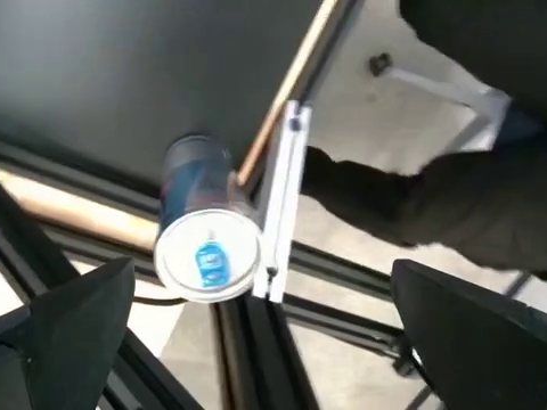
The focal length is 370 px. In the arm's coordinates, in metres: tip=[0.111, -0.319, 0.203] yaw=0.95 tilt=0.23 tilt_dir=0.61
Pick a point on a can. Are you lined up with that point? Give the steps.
Can: at (209, 237)
Where the gripper would land: (198, 151)
Offset right in the picture ≈ -0.007 m (measured in the arm's xy plane; from this camera angle, the point appears right of the landing spot)
Offset up in the picture ≈ -0.021 m
Picture right, in the arm's axes = (cos(yaw), sin(yaw)) = (cos(0.95), sin(0.95)) = (0.582, 0.813)
Picture up, in the arm's axes = (-sin(yaw), cos(yaw)) = (-0.813, 0.582)
Move = offset right × picture right + offset up × picture up = -0.007 × (0.582, 0.813) + (-0.021) × (-0.813, 0.582) = (0.013, -0.018) m
Goal = tip + move = (0.111, -0.319) + (0.013, -0.018) = (0.124, -0.337) m
Distance to move = √(0.013² + (-0.018)²) = 0.022 m
Lined up (within 0.02 m)? 0.022 ≥ 0.02, so no
